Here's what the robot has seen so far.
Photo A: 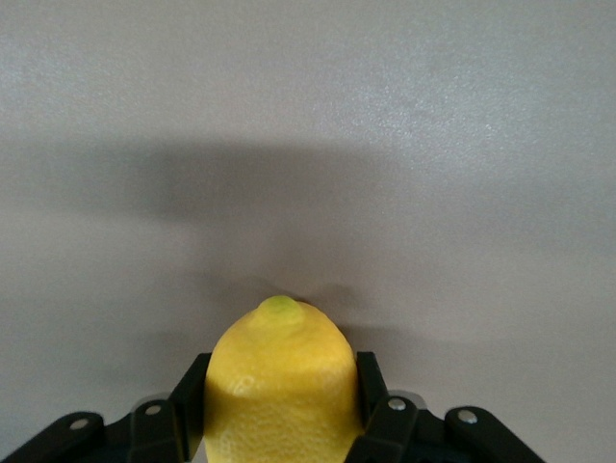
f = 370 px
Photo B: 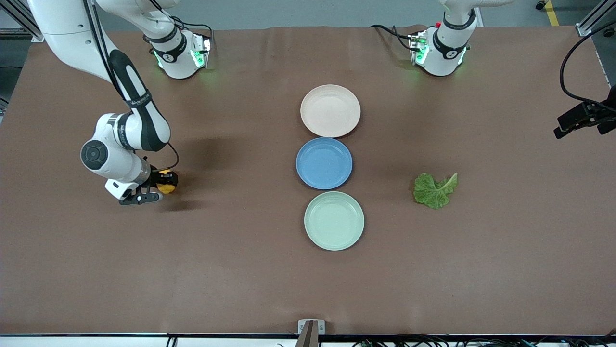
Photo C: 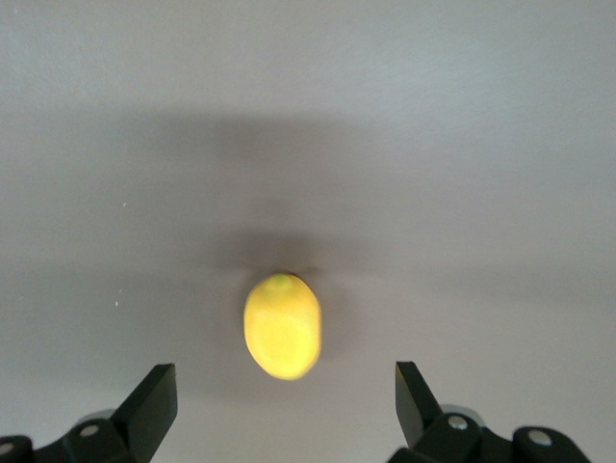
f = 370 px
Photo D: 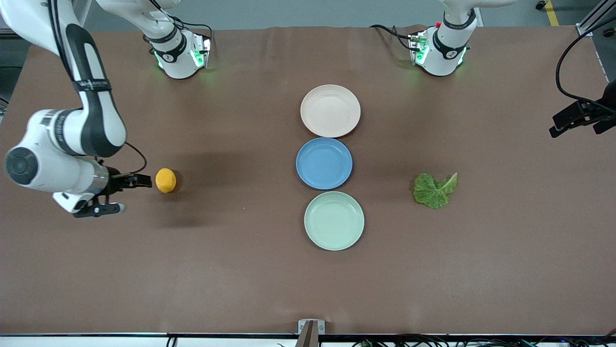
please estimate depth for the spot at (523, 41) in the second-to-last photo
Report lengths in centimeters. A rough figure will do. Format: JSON {"result_cm": 26}
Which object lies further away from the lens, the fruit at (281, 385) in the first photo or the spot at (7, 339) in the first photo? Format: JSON {"result": "spot at (7, 339) in the first photo"}
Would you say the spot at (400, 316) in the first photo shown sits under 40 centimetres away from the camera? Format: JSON {"result": true}
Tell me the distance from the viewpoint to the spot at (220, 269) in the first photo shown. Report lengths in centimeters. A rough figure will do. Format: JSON {"result_cm": 17}
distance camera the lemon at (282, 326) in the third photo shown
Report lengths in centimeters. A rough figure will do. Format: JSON {"result_cm": 28}
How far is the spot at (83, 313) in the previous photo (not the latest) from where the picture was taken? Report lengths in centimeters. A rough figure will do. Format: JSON {"result_cm": 36}
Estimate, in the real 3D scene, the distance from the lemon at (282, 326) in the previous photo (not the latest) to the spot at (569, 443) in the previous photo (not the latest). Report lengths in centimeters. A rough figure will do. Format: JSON {"result_cm": 21}
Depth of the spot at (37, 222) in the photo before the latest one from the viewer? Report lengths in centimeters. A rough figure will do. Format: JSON {"result_cm": 33}
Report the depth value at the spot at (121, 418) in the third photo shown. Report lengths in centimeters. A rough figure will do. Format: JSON {"result_cm": 11}
